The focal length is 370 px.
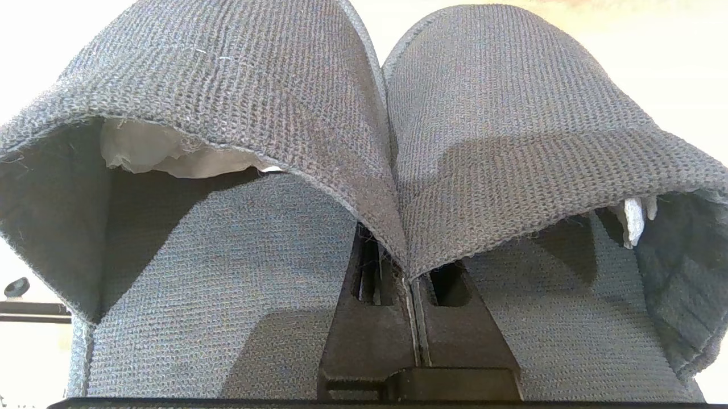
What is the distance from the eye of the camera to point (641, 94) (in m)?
0.583

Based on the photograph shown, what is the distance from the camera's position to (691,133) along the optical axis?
58.0cm
